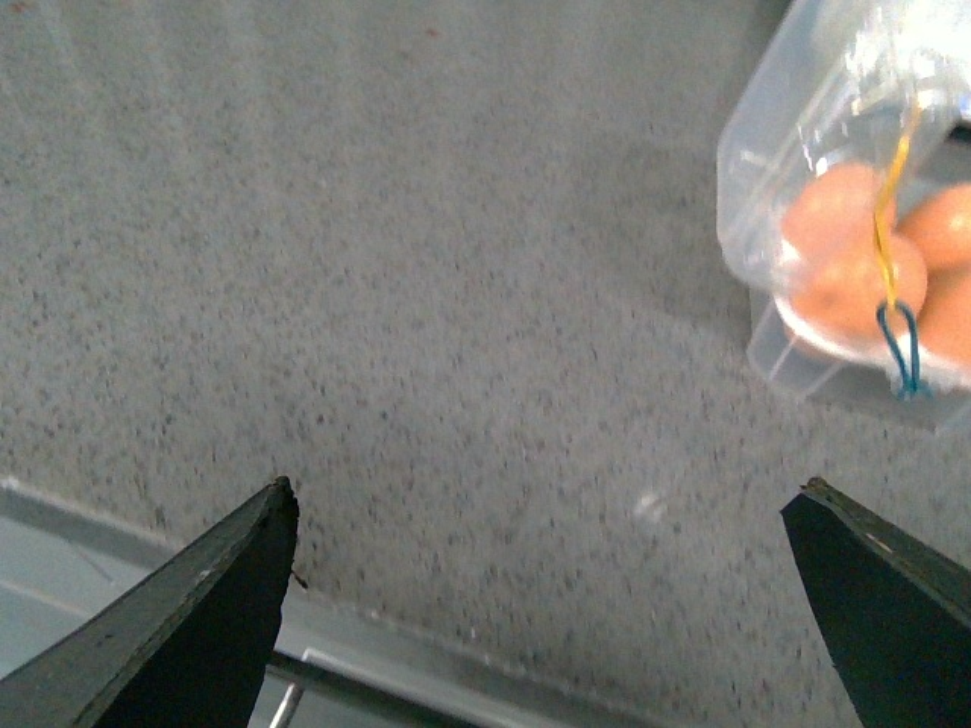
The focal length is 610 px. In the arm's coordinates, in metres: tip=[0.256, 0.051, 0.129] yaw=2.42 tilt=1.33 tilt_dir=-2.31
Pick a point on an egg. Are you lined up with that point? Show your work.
Egg: at (938, 223)
Spot straight below the gripper: (488, 685)
Error right in the image ≈ 0.162 m
Error up in the image ≈ 0.143 m
Image right, in the arm's axes = (cos(yaw), sin(yaw)) = (cos(2.42), sin(2.42)) = (-0.751, 0.661)
Image up, in the arm's axes = (-sin(yaw), cos(yaw)) = (-0.661, -0.751)
Move = error right × image right + error up × image up = 0.162 × (-0.751, 0.661) + 0.143 × (-0.661, -0.751) = (-0.216, 0.000) m
New position = tip + move = (0.256, 0.051) + (-0.216, 0.000) = (0.040, 0.051) m
Distance to move = √((-0.216)² + 0.000²) = 0.216 m
Lined up (within 0.02 m)? 0.216 ≥ 0.02, so no
